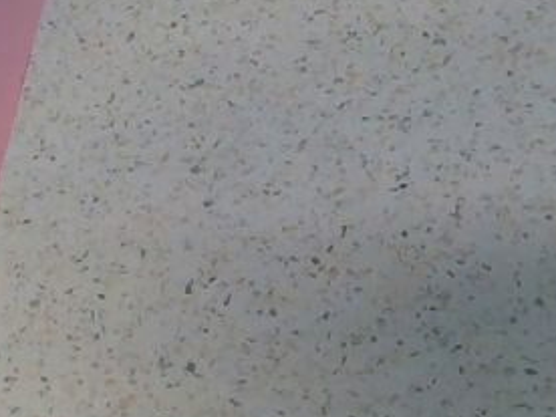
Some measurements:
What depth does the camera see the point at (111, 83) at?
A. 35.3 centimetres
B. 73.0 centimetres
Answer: A. 35.3 centimetres
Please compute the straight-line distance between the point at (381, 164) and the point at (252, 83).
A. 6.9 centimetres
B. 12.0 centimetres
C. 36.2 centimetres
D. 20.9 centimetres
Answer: A. 6.9 centimetres
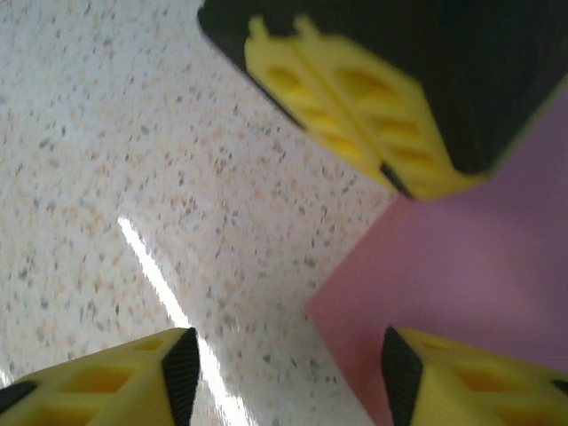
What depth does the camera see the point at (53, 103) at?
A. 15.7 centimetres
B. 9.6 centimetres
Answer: A. 15.7 centimetres
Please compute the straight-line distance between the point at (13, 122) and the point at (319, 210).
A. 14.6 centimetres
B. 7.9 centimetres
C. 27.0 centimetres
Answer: A. 14.6 centimetres
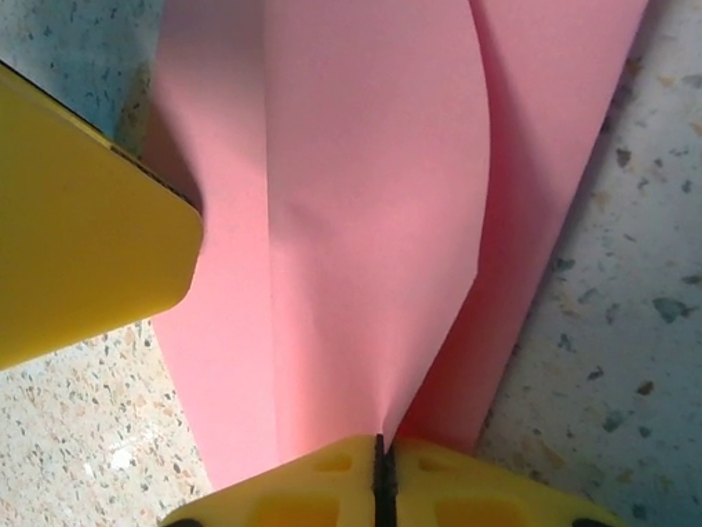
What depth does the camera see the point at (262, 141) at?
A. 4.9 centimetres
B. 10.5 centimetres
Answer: B. 10.5 centimetres
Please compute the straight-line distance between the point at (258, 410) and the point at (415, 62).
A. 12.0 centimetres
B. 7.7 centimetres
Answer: B. 7.7 centimetres
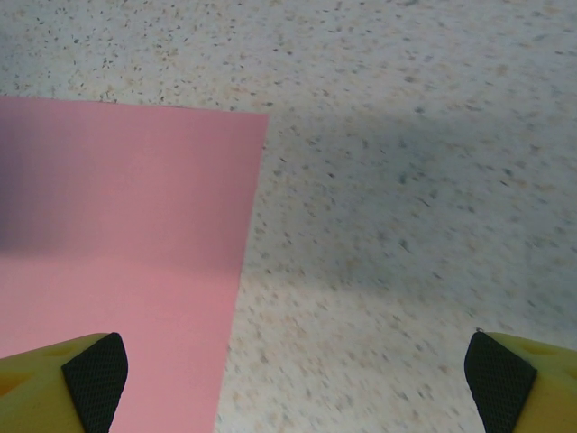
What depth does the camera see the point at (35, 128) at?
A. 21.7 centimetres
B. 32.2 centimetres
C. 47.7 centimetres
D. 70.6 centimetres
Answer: A. 21.7 centimetres
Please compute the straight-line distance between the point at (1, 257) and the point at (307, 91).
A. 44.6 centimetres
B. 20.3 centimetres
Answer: B. 20.3 centimetres
